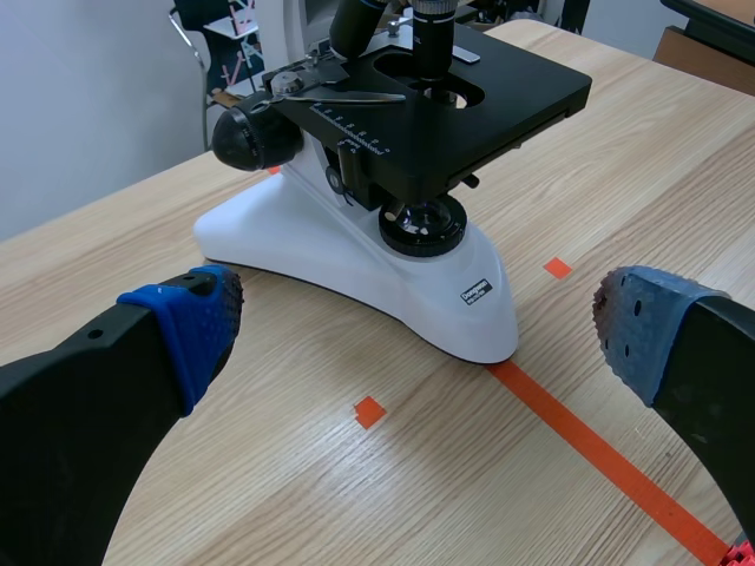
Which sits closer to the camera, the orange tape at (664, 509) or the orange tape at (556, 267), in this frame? orange tape at (664, 509)
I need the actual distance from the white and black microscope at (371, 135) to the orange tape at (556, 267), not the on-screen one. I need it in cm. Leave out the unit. 25.1
